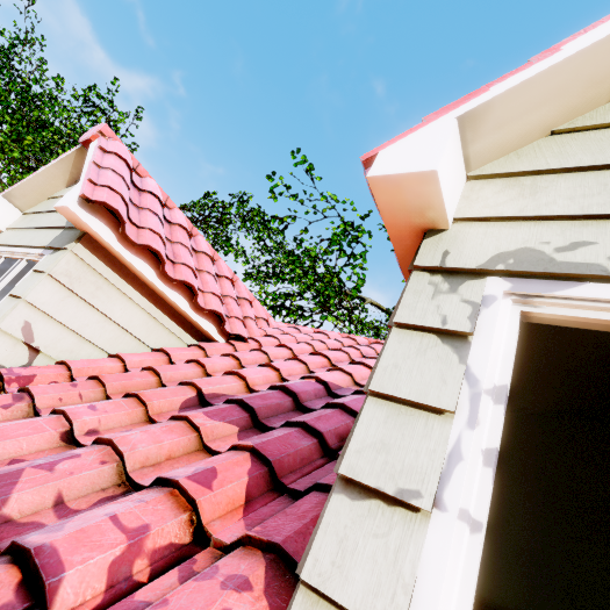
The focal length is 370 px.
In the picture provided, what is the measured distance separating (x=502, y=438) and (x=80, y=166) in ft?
20.7

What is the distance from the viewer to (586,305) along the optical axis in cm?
104

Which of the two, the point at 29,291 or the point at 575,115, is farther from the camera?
the point at 29,291

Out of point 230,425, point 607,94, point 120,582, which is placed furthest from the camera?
point 230,425

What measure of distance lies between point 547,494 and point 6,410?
19.6 ft

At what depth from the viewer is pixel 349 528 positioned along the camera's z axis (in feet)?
3.18

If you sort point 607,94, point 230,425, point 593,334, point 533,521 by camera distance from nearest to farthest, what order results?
point 607,94, point 230,425, point 593,334, point 533,521

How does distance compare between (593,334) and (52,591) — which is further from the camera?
(593,334)

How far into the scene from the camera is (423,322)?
3.96ft

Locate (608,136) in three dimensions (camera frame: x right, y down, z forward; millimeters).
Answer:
(1132, -630, 1338)

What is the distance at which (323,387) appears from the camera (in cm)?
303

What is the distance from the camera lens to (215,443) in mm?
2023

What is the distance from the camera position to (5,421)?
2124 mm

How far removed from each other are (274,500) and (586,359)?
2762 millimetres

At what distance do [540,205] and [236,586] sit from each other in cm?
151

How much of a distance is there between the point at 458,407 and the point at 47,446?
6.28 feet

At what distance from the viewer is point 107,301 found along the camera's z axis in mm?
3343

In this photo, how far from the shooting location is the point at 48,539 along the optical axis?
114 cm

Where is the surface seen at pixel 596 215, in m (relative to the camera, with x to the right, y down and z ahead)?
(0.94, -0.29, 1.17)

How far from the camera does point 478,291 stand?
1.20 m

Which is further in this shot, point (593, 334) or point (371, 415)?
point (593, 334)

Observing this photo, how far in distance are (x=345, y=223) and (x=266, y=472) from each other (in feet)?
35.6

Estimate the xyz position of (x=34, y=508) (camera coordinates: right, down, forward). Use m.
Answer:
(-0.97, 0.73, 1.40)
